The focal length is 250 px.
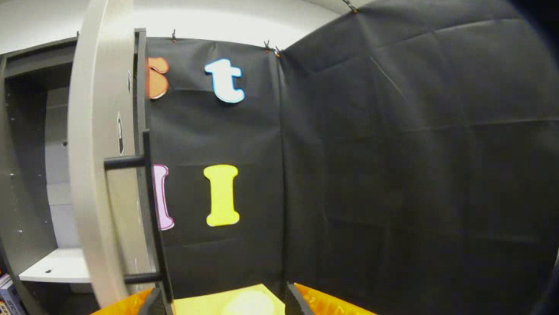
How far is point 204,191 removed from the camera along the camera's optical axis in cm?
95.7

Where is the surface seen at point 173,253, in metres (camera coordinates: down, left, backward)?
(0.436, 0.411, -0.845)

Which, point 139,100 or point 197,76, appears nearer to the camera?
point 139,100

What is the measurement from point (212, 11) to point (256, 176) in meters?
1.145

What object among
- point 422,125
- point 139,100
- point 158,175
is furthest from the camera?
point 158,175

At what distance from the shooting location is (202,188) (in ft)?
3.137

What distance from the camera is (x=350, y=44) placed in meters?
0.892

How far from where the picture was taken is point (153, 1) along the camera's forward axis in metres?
1.011

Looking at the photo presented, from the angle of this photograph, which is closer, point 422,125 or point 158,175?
point 422,125

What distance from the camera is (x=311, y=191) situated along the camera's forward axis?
3.462ft

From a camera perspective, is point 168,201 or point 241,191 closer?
point 168,201

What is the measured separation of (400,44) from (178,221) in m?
1.134

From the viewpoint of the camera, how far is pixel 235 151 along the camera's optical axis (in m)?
1.066

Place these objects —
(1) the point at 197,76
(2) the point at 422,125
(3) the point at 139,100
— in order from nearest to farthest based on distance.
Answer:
(3) the point at 139,100, (2) the point at 422,125, (1) the point at 197,76

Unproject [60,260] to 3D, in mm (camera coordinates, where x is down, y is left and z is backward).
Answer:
(305, 560, -394)

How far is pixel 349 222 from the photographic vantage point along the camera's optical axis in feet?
2.868

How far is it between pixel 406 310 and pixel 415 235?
0.293 metres

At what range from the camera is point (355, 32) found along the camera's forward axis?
0.860m

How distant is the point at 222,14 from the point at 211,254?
150.2 centimetres

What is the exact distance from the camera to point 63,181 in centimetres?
54.1

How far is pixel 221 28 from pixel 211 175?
956 millimetres

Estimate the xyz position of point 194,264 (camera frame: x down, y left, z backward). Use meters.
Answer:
(0.506, 0.337, -0.884)

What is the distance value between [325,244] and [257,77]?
0.952m
